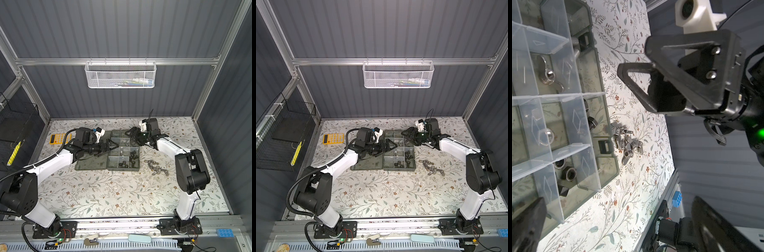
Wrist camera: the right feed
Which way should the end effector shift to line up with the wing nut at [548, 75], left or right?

left

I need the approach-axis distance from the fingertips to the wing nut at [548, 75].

176 mm

